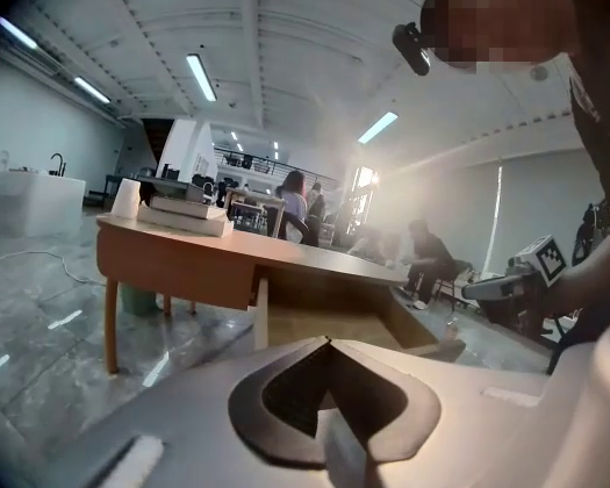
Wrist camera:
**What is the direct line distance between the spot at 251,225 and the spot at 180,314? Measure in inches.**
Straight line: 151.6 inches.

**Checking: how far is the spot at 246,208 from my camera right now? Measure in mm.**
It's roughly 4000 millimeters from the lens.

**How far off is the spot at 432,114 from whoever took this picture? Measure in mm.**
About 2064 millimeters.

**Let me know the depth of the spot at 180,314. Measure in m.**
0.781 meters or so.

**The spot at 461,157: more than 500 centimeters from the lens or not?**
No.

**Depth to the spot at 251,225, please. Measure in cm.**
It's about 447.2 centimeters away.

